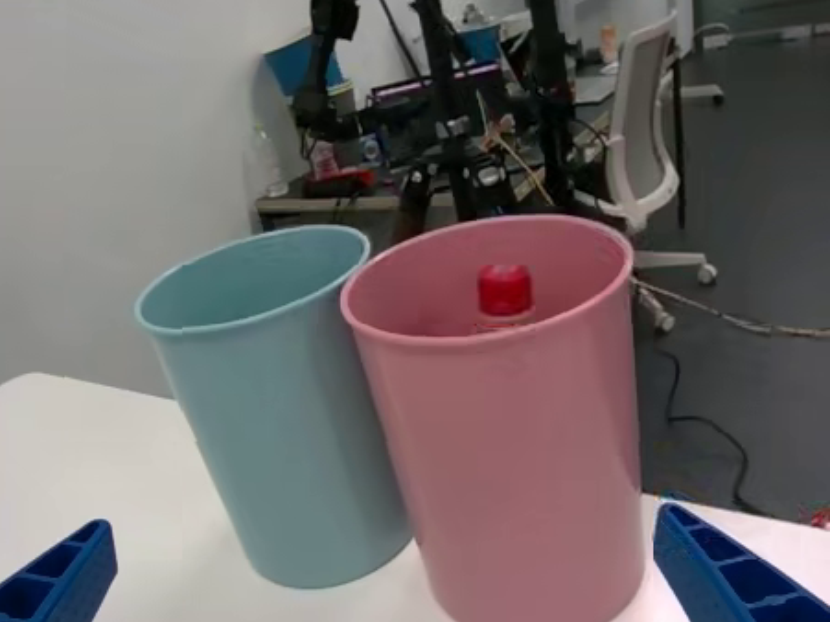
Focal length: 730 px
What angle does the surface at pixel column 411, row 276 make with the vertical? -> 7°
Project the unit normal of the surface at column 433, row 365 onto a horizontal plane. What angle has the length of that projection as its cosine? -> 4°
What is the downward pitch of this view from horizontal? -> 24°
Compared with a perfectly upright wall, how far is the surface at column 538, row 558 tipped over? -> 2°
